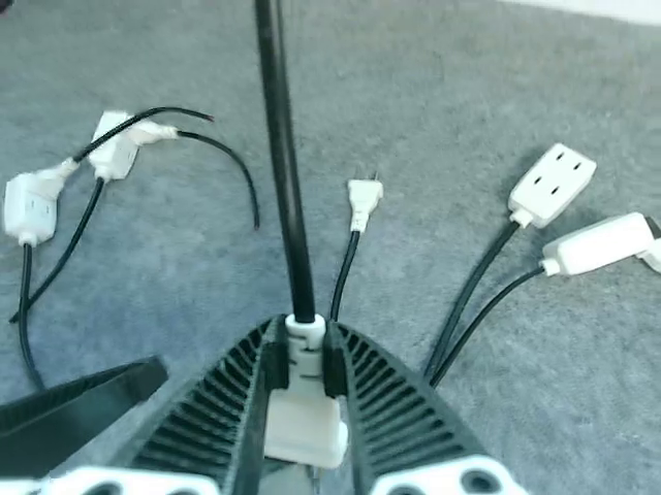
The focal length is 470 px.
### Is the white plug at 561,174's width under 6.5 centimetres?
A) No
B) Yes
B) Yes

### Need depth of the white plug at 561,174 from the camera.
A) 59 centimetres
B) 31 centimetres
B) 31 centimetres

### Before I go further, how long is the white plug at 561,174?
A) 25 centimetres
B) 6 centimetres
C) 3 centimetres
D) 12 centimetres
B) 6 centimetres

